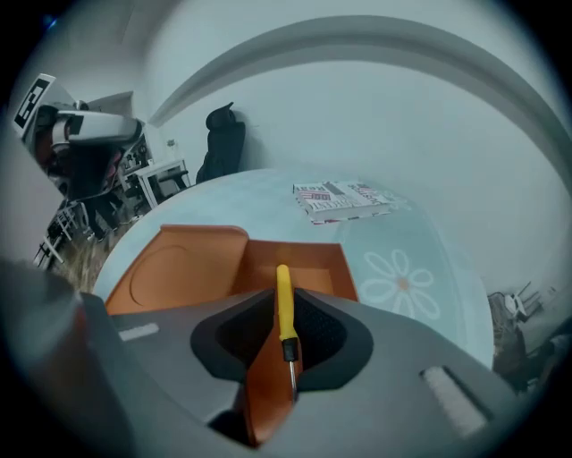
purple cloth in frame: No
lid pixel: (179, 268)
